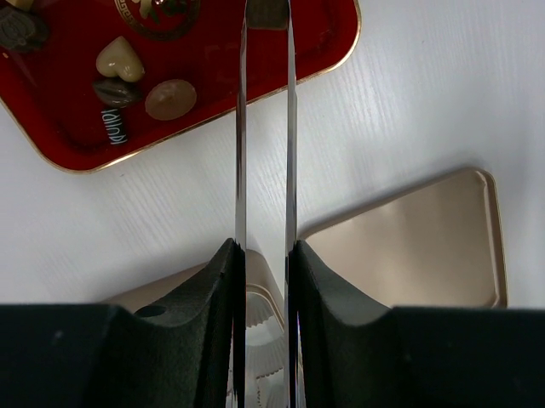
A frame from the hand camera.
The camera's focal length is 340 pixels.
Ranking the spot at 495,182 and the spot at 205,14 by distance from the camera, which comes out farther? spot at 495,182
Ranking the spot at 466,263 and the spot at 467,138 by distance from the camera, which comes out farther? spot at 466,263
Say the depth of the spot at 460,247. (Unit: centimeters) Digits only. 32.6
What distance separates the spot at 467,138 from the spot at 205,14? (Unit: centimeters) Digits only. 23.1
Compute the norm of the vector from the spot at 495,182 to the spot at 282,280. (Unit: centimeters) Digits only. 21.5
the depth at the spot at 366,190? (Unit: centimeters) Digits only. 29.2
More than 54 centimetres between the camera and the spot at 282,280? nope
